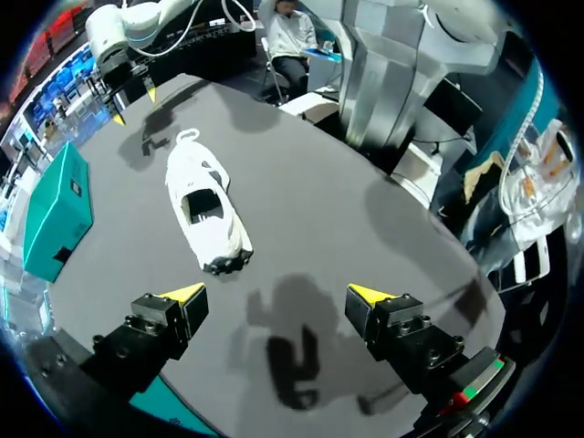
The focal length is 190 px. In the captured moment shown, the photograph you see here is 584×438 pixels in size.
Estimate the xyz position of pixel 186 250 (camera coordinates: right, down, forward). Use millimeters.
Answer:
(-172, 58, 308)

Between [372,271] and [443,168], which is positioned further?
[443,168]

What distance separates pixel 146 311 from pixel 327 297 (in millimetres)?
264

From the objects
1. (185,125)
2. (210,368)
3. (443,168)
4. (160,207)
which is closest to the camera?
(210,368)

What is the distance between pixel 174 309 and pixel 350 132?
81.6cm

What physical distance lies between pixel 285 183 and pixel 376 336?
332mm

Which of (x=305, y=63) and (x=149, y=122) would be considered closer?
(x=149, y=122)

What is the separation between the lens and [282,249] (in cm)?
31.4

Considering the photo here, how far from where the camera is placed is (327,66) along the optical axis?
0.893 metres

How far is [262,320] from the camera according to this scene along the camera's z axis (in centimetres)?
26.0

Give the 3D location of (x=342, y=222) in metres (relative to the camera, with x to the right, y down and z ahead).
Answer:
(0.106, 0.008, 0.339)

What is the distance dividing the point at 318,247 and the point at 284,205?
9.8 cm

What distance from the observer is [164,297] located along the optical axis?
0.077m

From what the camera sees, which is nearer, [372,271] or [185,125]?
[372,271]

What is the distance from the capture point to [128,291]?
0.261m

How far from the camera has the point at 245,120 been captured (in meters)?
0.470

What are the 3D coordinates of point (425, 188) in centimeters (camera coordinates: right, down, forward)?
(60.7, -12.5, 65.9)

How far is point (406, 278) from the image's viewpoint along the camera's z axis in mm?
287

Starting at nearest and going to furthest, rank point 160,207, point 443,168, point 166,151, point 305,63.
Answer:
point 160,207
point 166,151
point 443,168
point 305,63

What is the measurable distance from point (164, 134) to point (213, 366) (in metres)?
0.589

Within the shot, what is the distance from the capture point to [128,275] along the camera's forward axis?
0.276 metres

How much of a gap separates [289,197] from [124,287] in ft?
1.248

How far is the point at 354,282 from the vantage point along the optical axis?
288mm
